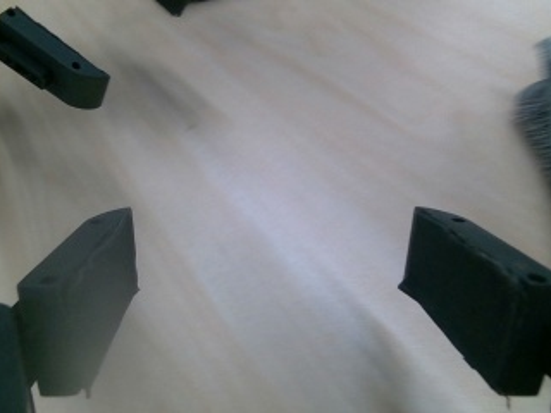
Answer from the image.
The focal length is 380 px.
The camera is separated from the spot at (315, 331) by 13.9 centimetres.
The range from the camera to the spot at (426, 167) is 17.3 centimetres.
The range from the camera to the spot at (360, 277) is 14.8 centimetres.
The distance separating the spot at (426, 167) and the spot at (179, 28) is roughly 19.5 centimetres.
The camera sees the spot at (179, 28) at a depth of 26.1 centimetres.
